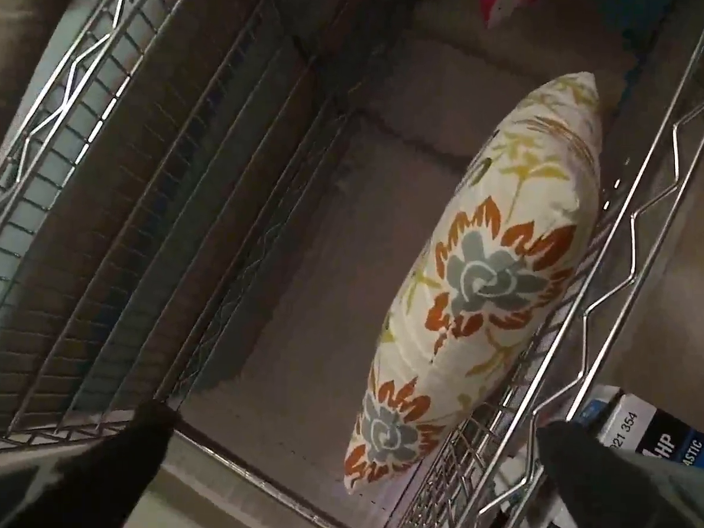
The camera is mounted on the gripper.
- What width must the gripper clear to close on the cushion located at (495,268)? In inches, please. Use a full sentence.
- A gripper closing on the cushion located at (495,268) needs an opening of about 3.6 in.
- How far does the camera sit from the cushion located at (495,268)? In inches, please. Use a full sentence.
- The distance from the camera to the cushion located at (495,268) is 13.0 in.
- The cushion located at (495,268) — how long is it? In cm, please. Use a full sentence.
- Tip to tip, the cushion located at (495,268) measures about 40.0 cm.
